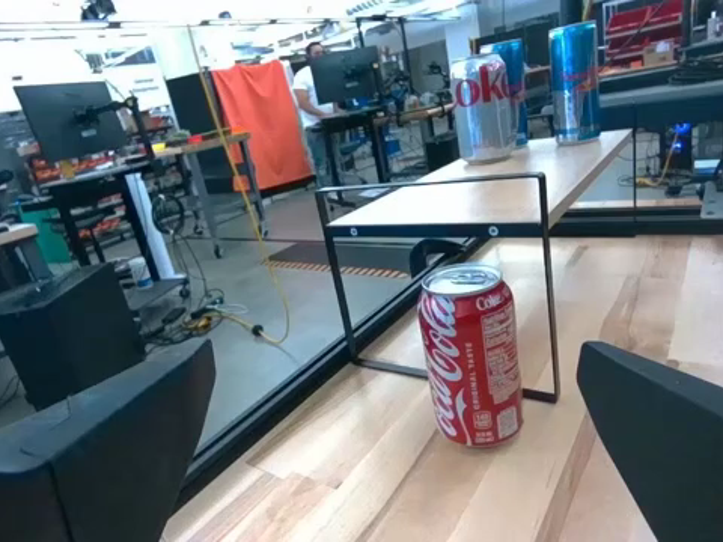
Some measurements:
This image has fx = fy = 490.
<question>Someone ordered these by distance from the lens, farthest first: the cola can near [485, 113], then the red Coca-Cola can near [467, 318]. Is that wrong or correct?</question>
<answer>Correct</answer>
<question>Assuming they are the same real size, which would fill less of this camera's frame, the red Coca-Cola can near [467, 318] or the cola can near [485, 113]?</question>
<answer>The cola can</answer>
